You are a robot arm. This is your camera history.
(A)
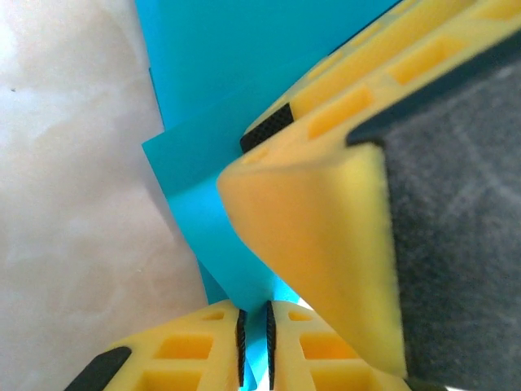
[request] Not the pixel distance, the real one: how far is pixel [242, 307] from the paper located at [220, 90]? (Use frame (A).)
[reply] 60 mm
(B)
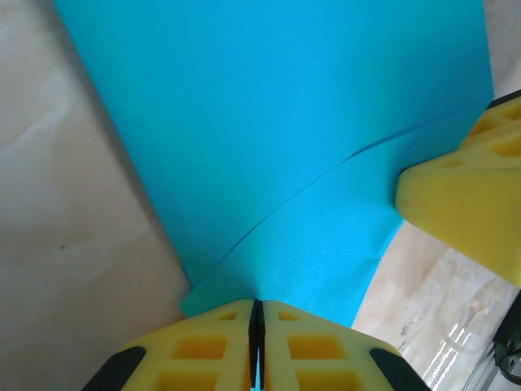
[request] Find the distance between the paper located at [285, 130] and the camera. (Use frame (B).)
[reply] 80 mm
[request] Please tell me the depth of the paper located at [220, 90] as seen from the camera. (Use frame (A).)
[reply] 83 mm
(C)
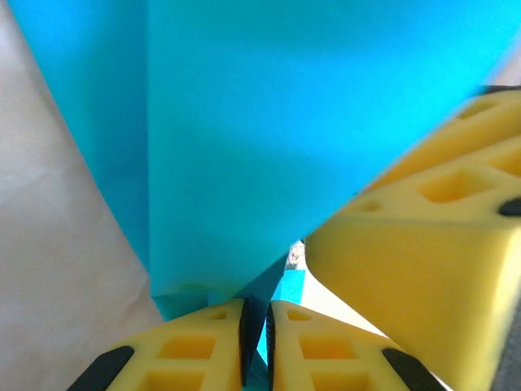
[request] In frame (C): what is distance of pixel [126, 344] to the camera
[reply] 65 mm
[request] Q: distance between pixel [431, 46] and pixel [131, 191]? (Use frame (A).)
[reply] 68 mm
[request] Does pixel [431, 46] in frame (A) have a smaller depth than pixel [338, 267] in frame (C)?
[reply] yes
